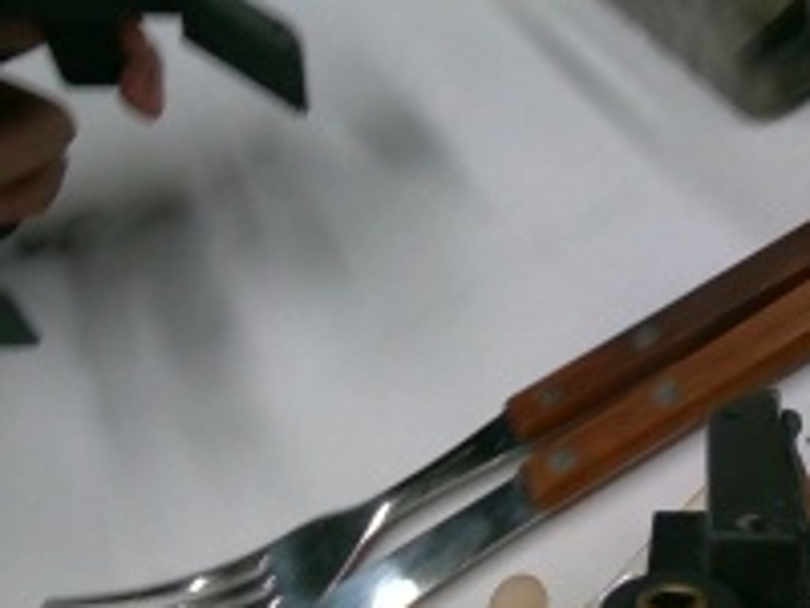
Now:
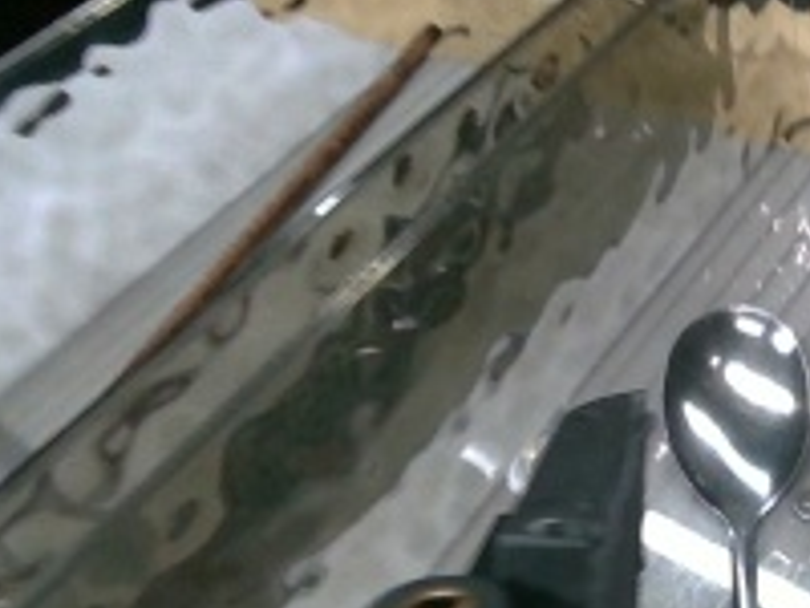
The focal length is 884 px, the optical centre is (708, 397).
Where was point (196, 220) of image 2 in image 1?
out of view
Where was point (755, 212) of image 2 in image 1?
out of view
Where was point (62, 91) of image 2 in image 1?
out of view
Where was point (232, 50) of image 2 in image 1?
out of view
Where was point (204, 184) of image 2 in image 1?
out of view
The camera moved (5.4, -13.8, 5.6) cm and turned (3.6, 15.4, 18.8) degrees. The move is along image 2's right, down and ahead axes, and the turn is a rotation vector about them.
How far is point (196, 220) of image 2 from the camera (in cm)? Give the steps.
Same point in image 1: out of view, so can't triangulate
Depth: about 31.4 cm
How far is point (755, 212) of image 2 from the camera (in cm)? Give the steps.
Same point in image 1: out of view, so can't triangulate
Depth: about 26.9 cm
